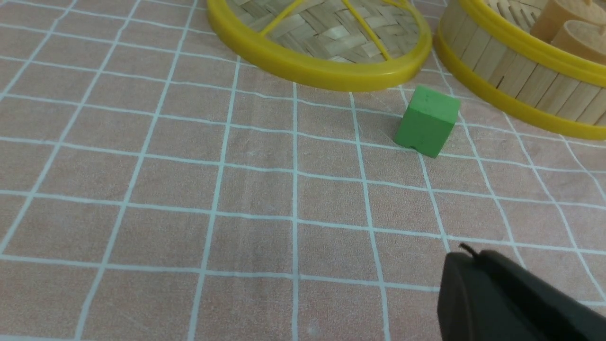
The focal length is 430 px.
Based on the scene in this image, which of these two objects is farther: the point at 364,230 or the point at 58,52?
the point at 58,52

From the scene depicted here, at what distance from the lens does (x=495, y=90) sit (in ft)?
1.28

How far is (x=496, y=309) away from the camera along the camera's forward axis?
0.09 m

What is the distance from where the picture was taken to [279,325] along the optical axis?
0.21 m

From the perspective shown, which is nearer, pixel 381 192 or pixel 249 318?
pixel 249 318

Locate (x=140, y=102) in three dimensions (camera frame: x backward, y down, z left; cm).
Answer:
(-30.8, -5.3, 11.8)

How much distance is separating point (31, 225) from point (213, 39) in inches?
8.90

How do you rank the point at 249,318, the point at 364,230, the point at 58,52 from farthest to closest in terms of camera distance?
1. the point at 58,52
2. the point at 364,230
3. the point at 249,318

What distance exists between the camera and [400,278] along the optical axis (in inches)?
9.78

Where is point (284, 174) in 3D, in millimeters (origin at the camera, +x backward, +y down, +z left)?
(-287, -1, 14)

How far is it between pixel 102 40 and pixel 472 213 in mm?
316

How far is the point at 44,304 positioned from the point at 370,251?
0.17 m

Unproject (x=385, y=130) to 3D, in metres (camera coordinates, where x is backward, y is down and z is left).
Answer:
(-0.343, -0.036, -0.064)

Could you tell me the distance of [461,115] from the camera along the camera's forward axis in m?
0.38

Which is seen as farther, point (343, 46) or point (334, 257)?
point (343, 46)

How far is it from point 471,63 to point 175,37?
0.885ft

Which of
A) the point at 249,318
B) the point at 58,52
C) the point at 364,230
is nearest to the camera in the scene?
the point at 249,318

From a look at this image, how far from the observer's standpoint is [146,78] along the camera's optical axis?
328mm

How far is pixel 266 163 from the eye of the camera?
291 mm

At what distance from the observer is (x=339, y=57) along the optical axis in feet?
1.23

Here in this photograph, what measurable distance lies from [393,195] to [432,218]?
30mm

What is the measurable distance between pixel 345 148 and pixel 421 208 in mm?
70

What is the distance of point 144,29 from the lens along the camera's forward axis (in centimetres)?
37.3
